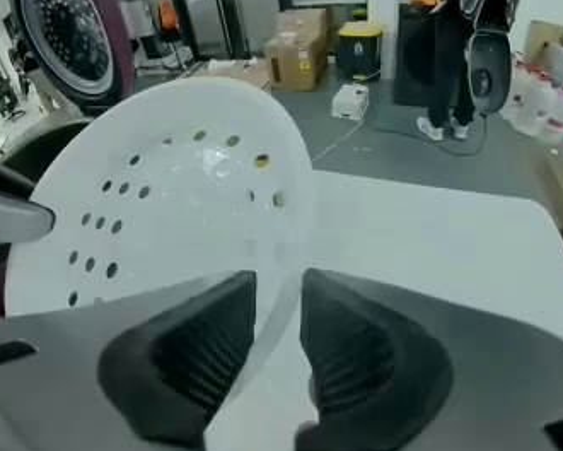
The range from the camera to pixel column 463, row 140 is 154.2 cm.
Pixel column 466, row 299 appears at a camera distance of 30.3 cm.
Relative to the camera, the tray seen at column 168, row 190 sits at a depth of 16.9 cm.
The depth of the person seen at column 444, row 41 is 100.6 cm.
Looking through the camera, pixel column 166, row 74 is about 305.1 cm away.
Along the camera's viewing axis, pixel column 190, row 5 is 249.8 cm out.
